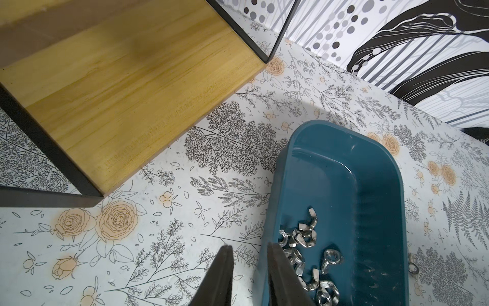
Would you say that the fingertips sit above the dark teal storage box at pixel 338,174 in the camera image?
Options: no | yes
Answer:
no
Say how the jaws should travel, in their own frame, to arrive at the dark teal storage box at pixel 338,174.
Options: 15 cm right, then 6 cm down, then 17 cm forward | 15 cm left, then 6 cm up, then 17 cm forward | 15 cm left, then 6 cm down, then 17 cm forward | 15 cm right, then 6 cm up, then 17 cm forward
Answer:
15 cm right, then 6 cm down, then 17 cm forward
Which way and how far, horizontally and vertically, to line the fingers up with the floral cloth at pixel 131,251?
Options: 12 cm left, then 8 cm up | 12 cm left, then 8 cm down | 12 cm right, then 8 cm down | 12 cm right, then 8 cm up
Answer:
12 cm left, then 8 cm down
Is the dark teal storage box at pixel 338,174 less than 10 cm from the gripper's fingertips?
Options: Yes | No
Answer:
No
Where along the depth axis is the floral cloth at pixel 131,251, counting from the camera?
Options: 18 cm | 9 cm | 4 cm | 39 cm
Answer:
18 cm
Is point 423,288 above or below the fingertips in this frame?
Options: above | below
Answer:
below
